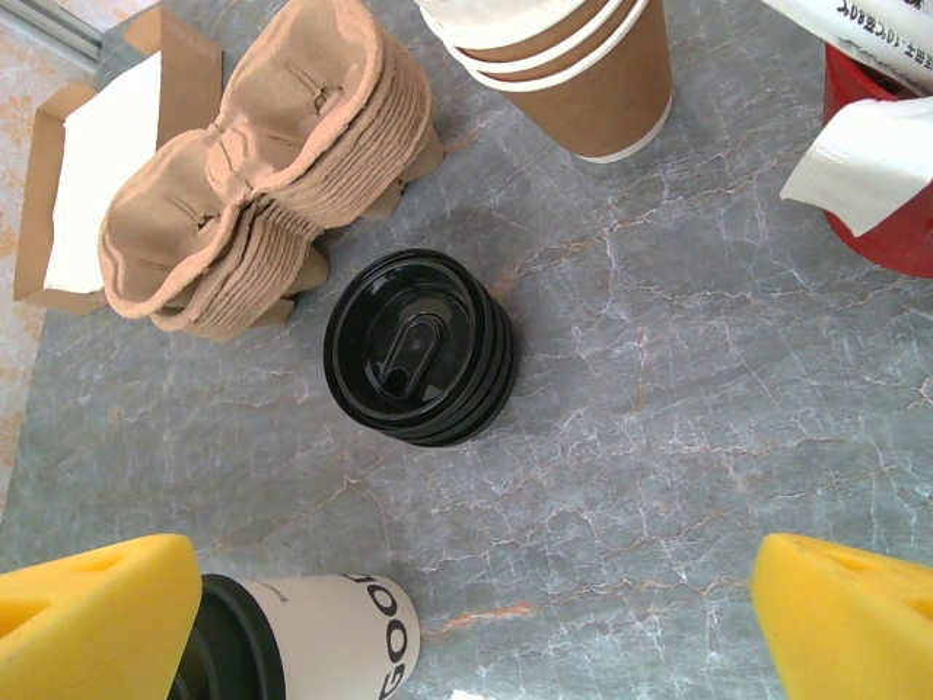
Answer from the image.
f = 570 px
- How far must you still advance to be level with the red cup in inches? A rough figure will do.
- Approximately 5 inches.
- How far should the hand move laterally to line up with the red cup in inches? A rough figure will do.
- Right by 6 inches.
